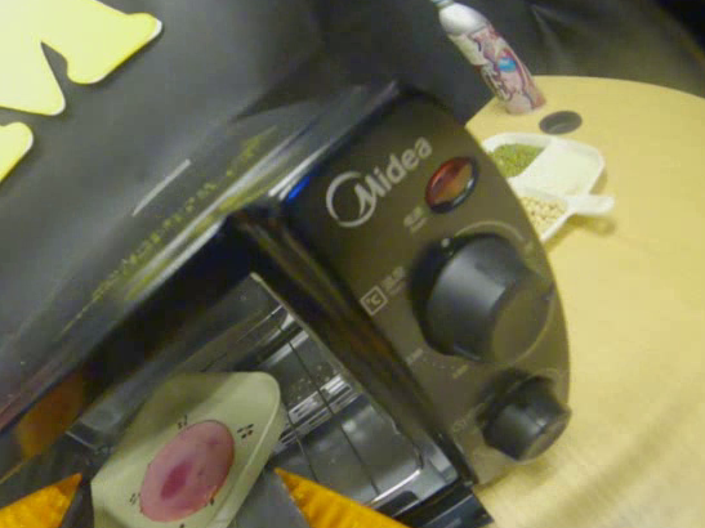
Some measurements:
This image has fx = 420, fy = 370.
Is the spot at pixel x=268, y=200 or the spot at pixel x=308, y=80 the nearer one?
The closer one is the spot at pixel x=268, y=200.
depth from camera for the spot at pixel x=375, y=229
3.8 inches, roughly.
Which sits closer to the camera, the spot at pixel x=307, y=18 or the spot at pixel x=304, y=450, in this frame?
The spot at pixel x=304, y=450, by the look of it.
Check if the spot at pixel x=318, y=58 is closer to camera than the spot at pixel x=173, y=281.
no
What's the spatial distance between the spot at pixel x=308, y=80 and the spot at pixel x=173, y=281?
Just about 19.6 inches.
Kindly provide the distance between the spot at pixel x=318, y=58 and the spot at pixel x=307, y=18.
2.8 inches
